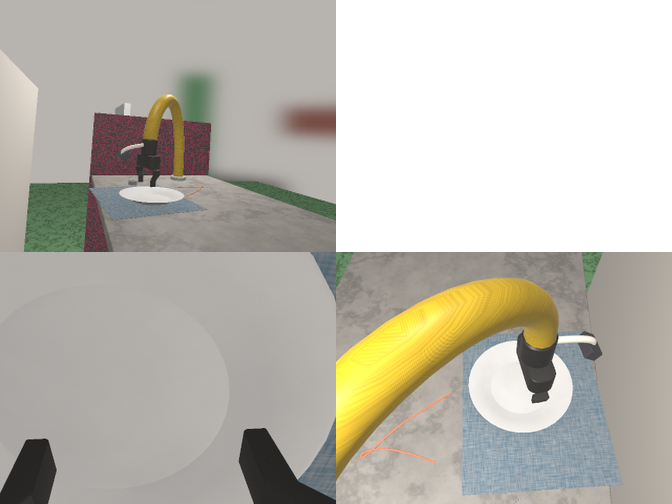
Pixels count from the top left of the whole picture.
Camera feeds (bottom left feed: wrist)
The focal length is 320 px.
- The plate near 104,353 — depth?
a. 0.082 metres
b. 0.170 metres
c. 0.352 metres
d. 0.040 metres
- b
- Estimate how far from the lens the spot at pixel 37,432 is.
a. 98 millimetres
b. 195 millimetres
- b
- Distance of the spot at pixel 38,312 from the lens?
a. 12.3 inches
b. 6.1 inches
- b
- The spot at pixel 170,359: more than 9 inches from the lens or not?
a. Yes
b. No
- b
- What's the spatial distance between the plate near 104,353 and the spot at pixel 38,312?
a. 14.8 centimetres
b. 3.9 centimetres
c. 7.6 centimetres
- b
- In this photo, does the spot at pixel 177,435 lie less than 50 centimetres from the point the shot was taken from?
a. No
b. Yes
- b
